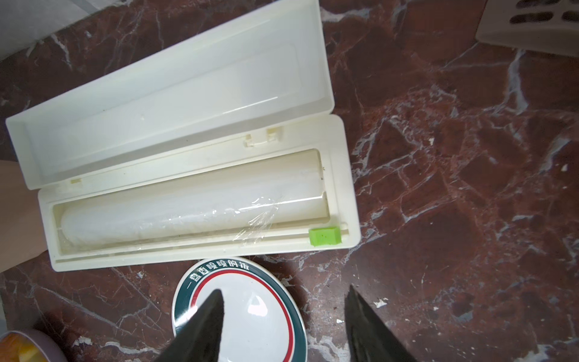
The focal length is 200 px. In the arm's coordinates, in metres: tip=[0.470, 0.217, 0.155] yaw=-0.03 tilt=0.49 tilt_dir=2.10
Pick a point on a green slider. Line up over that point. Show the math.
Green slider: pixel (324, 235)
Where the gripper would land: (306, 247)
Error right in the picture ~ 0.014 m
Error up in the picture ~ 0.013 m
Picture right, in the arm's axes = (cos(yaw), sin(yaw)) = (cos(-0.03), sin(-0.03)) = (1.000, -0.030)
Picture up, in the arm's axes = (-sin(yaw), cos(yaw)) = (0.030, 1.000)
Move = error right * picture right + error up * picture up = 0.014 * (1.000, -0.030) + 0.013 * (0.030, 1.000) = (0.014, 0.013) m
Goal = tip + move = (0.470, 0.217) + (0.014, 0.013) = (0.484, 0.230) m
Length of the move = sqrt(0.014**2 + 0.013**2) = 0.019 m
Lined up before moving (within 0.02 m)? 0.019 < 0.02, so yes
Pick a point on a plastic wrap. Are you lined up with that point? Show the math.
Plastic wrap: pixel (260, 216)
Where the gripper would land: (306, 247)
Error right in the picture ~ -0.039 m
Error up in the picture ~ 0.021 m
Picture right, in the arm's axes = (cos(yaw), sin(yaw)) = (cos(-0.03), sin(-0.03)) = (1.000, -0.030)
Picture up, in the arm's axes = (-sin(yaw), cos(yaw)) = (0.030, 1.000)
Move = error right * picture right + error up * picture up = -0.039 * (1.000, -0.030) + 0.021 * (0.030, 1.000) = (-0.038, 0.022) m
Goal = tip + move = (0.470, 0.217) + (-0.038, 0.022) = (0.432, 0.239) m
Length of the move = sqrt((-0.038)**2 + 0.022**2) = 0.044 m
Lined up (within 0.02 m)? 0.044 >= 0.02, so no
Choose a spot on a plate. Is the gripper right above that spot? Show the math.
Plate: pixel (256, 326)
Where the gripper would land: (306, 247)
Error right in the picture ~ -0.073 m
Error up in the picture ~ -0.127 m
Picture right, in the arm's axes = (cos(yaw), sin(yaw)) = (cos(-0.03), sin(-0.03)) = (1.000, -0.030)
Picture up, in the arm's axes = (-sin(yaw), cos(yaw)) = (0.030, 1.000)
Move = error right * picture right + error up * picture up = -0.073 * (1.000, -0.030) + (-0.127) * (0.030, 1.000) = (-0.077, -0.125) m
Goal = tip + move = (0.470, 0.217) + (-0.077, -0.125) = (0.393, 0.092) m
Length of the move = sqrt((-0.077)**2 + (-0.125)**2) = 0.147 m
Lined up (within 0.02 m)? 0.147 >= 0.02, so no
